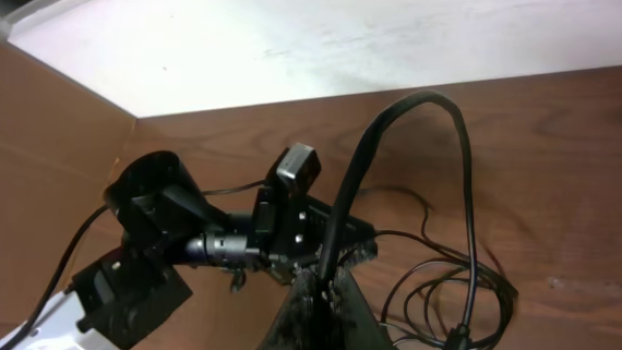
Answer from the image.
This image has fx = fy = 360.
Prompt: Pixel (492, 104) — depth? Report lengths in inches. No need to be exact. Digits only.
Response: 22

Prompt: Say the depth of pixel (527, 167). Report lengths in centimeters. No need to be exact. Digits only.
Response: 49

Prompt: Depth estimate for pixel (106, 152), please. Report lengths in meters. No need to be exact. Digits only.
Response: 1.03

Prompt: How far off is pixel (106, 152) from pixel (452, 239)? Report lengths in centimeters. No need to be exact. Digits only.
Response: 97

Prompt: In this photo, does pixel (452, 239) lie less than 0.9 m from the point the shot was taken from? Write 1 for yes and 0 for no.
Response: 1

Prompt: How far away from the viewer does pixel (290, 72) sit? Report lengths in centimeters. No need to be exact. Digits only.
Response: 68

